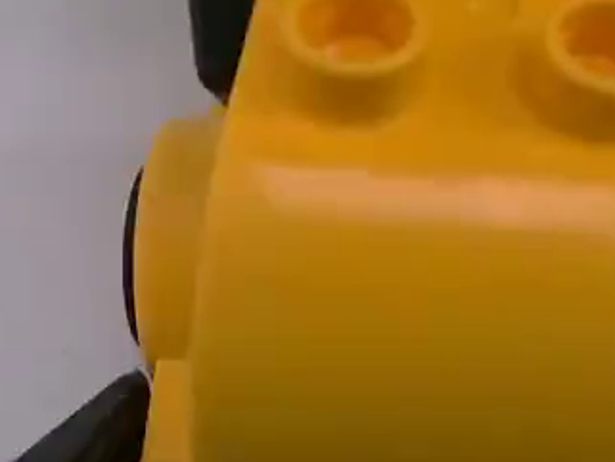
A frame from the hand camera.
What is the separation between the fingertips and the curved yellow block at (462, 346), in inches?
2.1

